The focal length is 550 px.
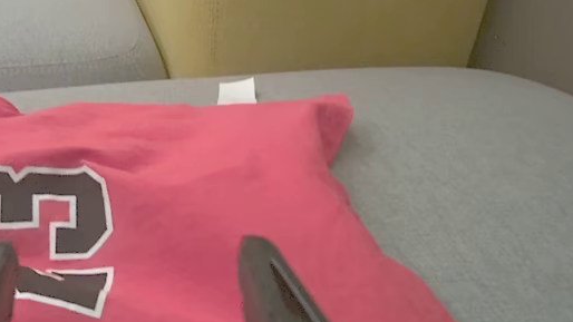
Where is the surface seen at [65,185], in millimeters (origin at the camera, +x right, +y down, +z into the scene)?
(-93, 10, 224)

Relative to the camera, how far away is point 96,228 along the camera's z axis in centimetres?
21.9

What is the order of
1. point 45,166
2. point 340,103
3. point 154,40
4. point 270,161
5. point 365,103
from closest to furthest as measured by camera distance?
point 45,166, point 270,161, point 340,103, point 365,103, point 154,40

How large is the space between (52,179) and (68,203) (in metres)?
0.013

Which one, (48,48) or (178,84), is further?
(48,48)

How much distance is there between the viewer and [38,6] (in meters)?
0.627

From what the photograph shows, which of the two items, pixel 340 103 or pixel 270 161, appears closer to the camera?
pixel 270 161

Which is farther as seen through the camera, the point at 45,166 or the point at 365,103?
the point at 365,103

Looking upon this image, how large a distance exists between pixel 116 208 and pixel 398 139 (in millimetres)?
193

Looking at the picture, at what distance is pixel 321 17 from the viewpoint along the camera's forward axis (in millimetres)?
573

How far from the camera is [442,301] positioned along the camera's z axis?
0.779ft

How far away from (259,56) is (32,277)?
1.393 ft

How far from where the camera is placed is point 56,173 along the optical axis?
0.225 metres

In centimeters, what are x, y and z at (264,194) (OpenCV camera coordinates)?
(-0.9, 1.4, 23.2)

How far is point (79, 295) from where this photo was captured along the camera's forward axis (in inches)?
7.08

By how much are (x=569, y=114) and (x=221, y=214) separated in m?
0.310

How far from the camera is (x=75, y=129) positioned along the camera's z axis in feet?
0.865

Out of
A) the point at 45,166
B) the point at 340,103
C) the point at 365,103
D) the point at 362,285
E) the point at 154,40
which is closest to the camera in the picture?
the point at 362,285

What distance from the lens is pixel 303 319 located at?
0.087 meters

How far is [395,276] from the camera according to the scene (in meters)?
0.218

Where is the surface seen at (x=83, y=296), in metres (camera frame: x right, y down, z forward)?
(-0.069, 0.048, 0.180)

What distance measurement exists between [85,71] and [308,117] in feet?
1.185

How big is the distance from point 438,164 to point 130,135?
170mm
